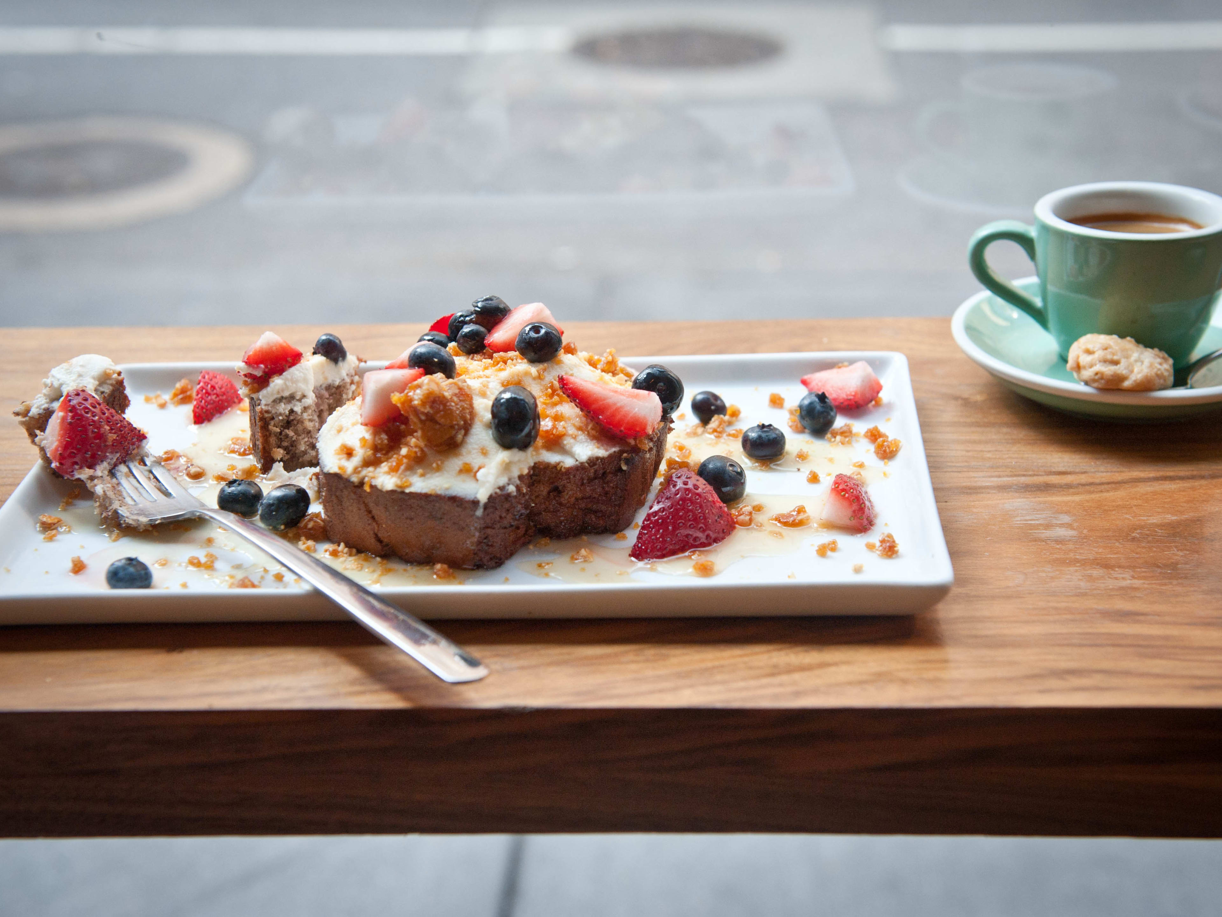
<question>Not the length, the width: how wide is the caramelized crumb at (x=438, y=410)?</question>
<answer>22 mm</answer>
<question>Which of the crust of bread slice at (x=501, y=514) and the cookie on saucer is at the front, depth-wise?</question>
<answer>the crust of bread slice</answer>
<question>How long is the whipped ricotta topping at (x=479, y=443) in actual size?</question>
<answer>104 mm</answer>
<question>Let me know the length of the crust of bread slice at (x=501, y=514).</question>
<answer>106 mm</answer>
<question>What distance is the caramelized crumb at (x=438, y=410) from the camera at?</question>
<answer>471 mm</answer>
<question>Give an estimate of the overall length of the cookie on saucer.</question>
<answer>39 mm</answer>
